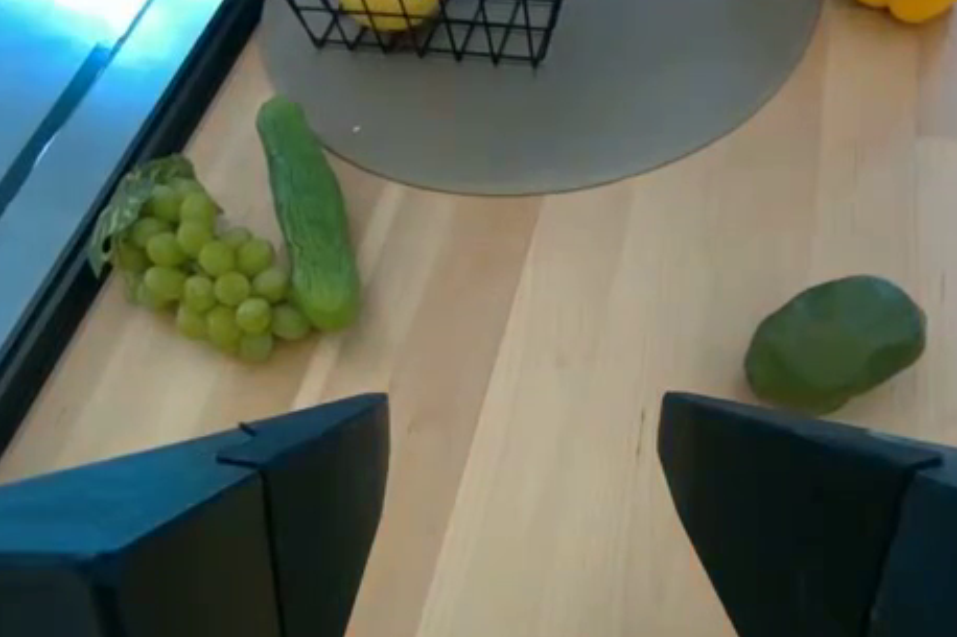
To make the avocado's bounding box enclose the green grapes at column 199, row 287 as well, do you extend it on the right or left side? left
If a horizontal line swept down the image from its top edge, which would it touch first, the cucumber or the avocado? the cucumber
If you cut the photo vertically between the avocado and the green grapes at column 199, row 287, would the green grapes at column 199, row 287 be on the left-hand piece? yes
